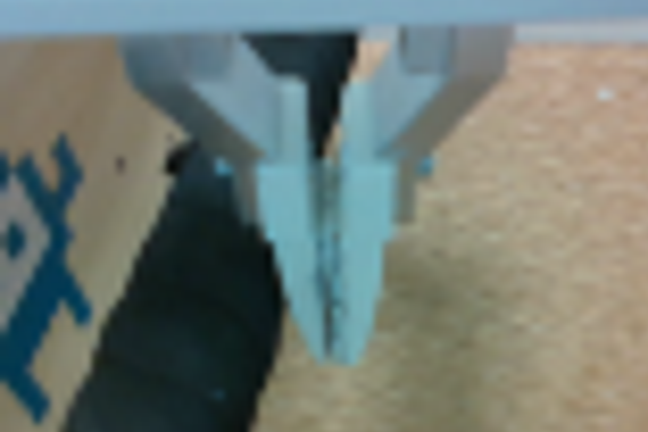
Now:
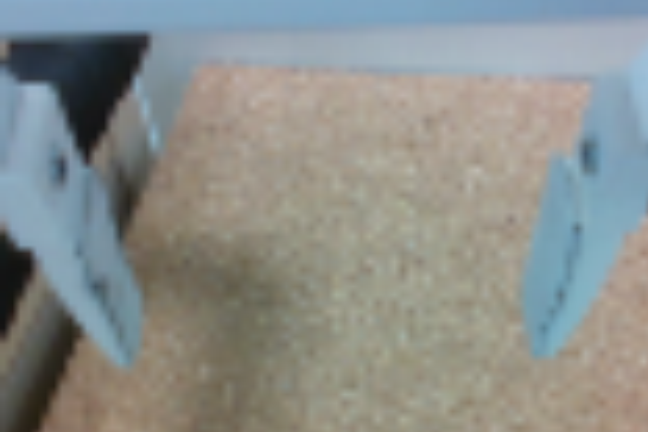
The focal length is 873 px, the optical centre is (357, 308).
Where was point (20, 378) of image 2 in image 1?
out of view
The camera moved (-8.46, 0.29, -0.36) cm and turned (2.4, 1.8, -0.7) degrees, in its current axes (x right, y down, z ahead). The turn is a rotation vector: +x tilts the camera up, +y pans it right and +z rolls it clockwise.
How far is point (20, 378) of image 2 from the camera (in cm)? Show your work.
Match in image 1: out of view, so can't triangulate
Depth ≈ 36.4 cm
